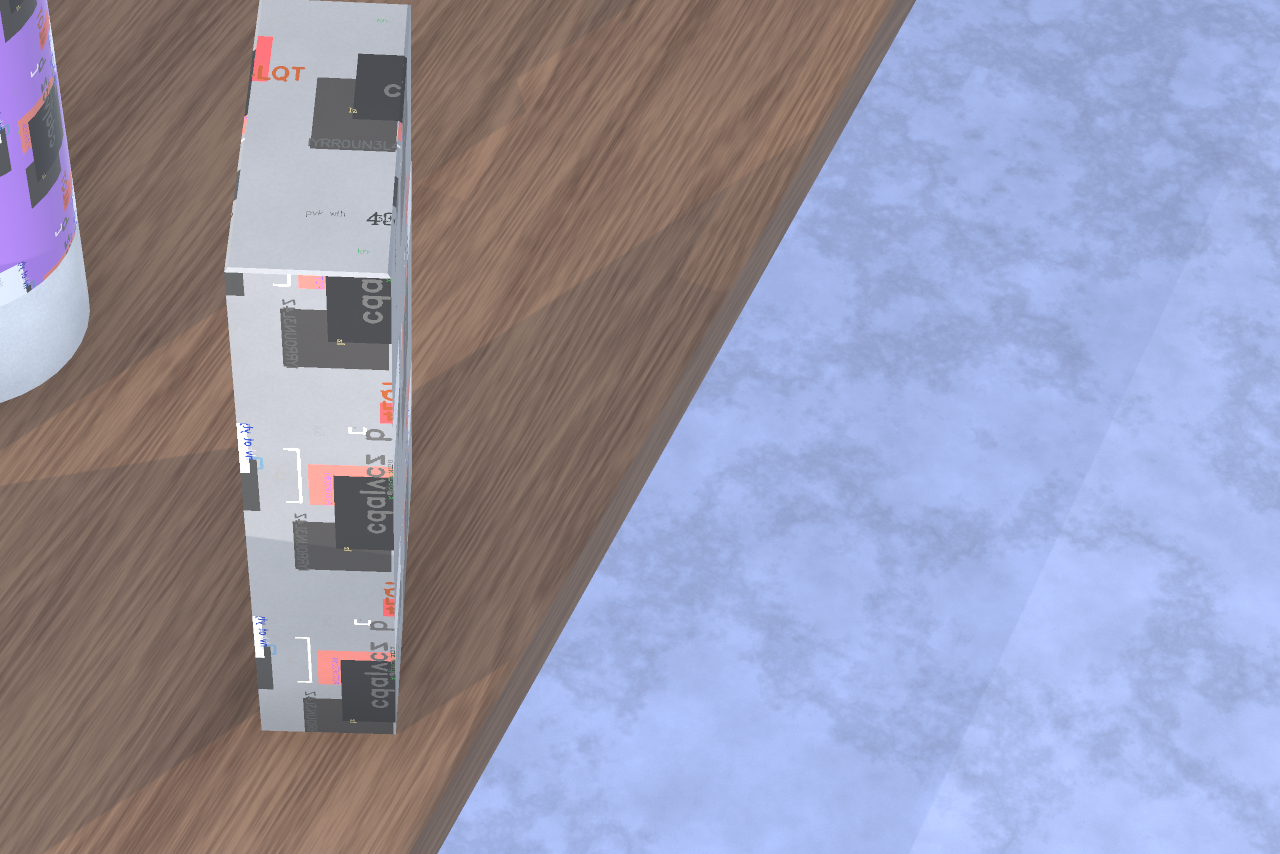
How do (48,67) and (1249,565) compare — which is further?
(1249,565)

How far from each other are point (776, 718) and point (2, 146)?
120.1 centimetres

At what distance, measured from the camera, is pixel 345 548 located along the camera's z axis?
0.640 metres

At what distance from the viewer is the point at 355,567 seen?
646mm

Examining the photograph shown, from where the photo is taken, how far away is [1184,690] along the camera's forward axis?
73.89 inches

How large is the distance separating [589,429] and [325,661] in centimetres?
13.7

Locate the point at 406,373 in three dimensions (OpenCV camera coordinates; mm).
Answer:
(-62, -14, 686)

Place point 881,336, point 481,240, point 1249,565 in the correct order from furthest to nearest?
point 881,336 > point 1249,565 > point 481,240

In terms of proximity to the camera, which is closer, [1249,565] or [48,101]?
[48,101]

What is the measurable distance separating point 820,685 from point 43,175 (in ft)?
3.934

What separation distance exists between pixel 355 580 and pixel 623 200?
0.233 metres

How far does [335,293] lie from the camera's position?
570mm

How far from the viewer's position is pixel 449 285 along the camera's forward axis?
81.4 cm

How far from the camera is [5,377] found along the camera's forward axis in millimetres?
765

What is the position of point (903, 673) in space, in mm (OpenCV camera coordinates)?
(191, 178, 1870)

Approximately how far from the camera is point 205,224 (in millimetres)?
824

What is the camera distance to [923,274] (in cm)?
213.0

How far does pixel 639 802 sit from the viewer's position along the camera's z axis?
70.28 inches

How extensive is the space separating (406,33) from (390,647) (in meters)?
0.162

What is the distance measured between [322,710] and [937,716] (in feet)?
3.929

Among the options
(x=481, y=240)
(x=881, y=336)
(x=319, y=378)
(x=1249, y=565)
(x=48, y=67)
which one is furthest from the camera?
(x=881, y=336)

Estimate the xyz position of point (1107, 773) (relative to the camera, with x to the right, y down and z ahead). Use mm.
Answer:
(330, 245, 1826)
